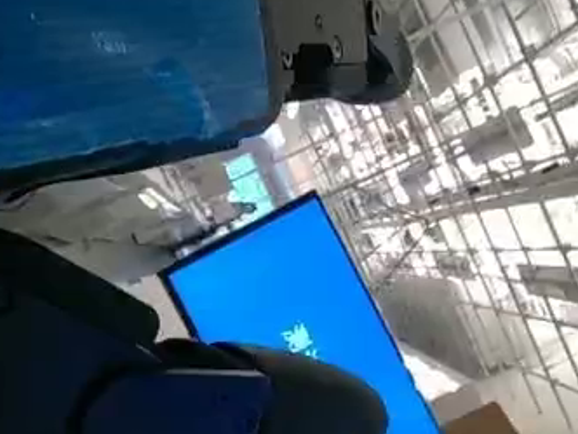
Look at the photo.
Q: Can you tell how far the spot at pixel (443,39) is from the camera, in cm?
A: 507.8 cm
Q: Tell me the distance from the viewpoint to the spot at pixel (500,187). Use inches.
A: 192.8 in
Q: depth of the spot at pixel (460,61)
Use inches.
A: 196.1 in
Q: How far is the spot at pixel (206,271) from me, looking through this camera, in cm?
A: 130.4 cm
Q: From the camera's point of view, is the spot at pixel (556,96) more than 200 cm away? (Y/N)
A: Y
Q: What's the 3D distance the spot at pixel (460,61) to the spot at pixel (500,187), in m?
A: 0.947 m
